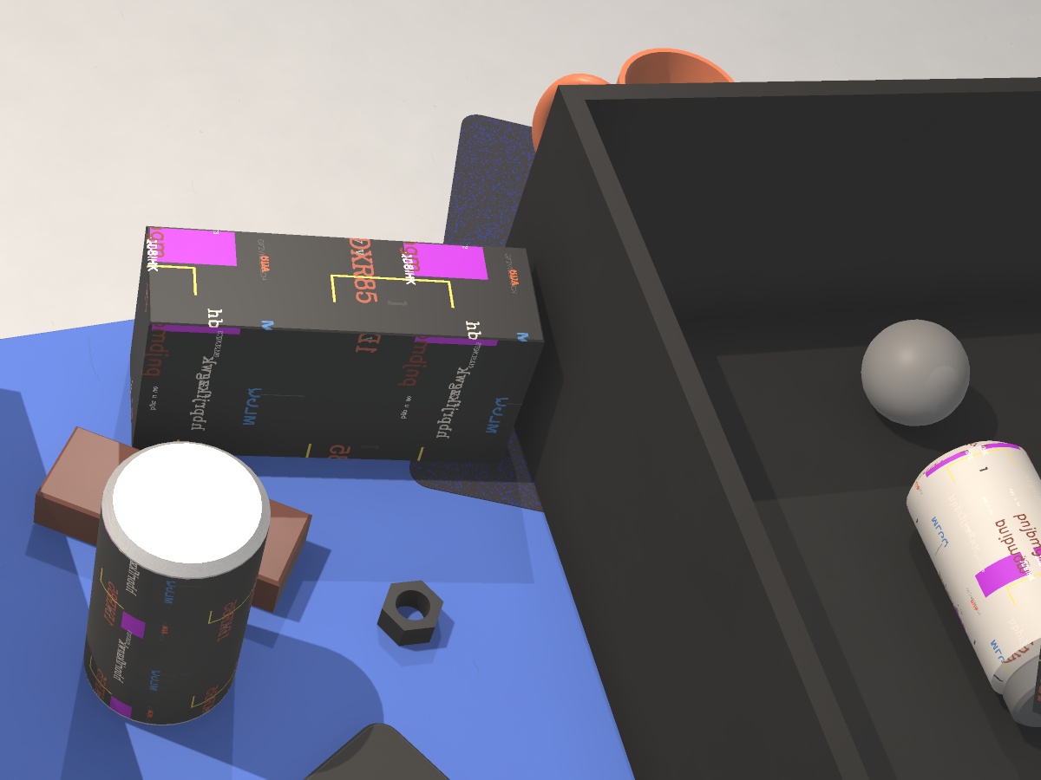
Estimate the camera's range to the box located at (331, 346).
Around 87.6 cm.
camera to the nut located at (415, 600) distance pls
It's 89.5 cm away.
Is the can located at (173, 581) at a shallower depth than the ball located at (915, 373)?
yes
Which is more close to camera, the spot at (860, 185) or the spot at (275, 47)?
The spot at (860, 185).
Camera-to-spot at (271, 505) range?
The spot at (271, 505) sits about 88.7 cm away.
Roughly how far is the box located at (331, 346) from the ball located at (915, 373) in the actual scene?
It comes to 31.7 cm.
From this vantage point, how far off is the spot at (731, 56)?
Roughly 224.7 cm from the viewpoint.
